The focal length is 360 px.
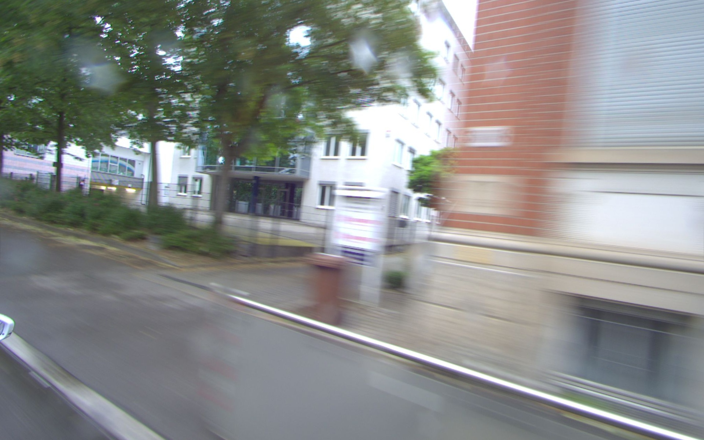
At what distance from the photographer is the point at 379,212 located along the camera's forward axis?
587cm

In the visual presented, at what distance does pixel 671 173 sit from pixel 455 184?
176 centimetres

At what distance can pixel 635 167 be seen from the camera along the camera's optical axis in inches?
124

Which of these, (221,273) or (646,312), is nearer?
(646,312)

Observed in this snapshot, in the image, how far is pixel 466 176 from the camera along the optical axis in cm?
372

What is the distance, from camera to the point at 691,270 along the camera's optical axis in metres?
2.83

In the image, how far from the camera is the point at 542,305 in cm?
333

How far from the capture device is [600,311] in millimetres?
3253

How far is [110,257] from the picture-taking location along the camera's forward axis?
8.13 m

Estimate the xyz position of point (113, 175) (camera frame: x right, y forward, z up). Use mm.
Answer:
(-28872, 43559, 6309)

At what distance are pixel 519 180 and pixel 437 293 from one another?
1307mm

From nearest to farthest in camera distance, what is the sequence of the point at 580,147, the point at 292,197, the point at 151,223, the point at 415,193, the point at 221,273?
the point at 580,147
the point at 221,273
the point at 151,223
the point at 415,193
the point at 292,197

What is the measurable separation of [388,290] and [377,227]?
2.46 metres

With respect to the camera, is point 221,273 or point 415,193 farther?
point 415,193

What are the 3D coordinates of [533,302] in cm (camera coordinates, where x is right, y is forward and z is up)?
(166, 333, -64)

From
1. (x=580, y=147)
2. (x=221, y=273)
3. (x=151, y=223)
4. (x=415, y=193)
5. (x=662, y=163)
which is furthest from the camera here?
(x=415, y=193)

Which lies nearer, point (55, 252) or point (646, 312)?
point (646, 312)

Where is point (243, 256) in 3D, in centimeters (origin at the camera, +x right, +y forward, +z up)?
(-281, 926, -64)

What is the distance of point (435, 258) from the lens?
3762 millimetres

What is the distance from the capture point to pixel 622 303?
10.0 feet

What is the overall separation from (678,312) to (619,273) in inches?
18.6

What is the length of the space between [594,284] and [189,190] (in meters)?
33.7

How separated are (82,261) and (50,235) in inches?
176
